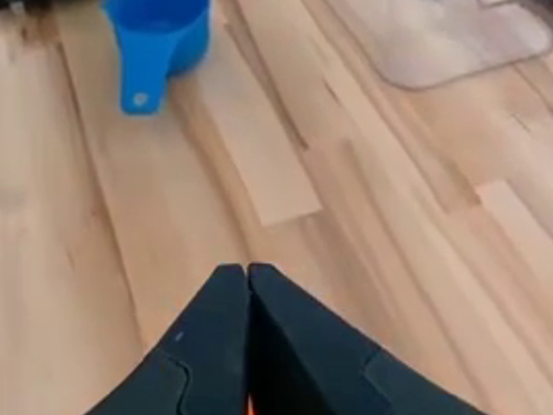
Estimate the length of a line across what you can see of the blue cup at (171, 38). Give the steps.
Physical size ≈ 7.0 cm
Edge pixels: (118, 49), (208, 32)
Apparent size = √((208 - 118)² + (49 - 32)²) = 92 px
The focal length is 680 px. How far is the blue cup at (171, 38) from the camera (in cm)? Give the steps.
Distance from the camera = focal length · physical size / apparent size = 680 · 7.0 / 92 = 51.7 cm
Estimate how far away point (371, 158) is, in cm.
46.4
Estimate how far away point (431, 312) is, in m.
0.387
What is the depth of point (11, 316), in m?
0.410
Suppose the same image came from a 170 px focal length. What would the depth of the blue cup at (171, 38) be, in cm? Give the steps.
Distance from the camera = focal length · physical size / apparent size = 170 · 7.0 / 92 = 12.9 cm
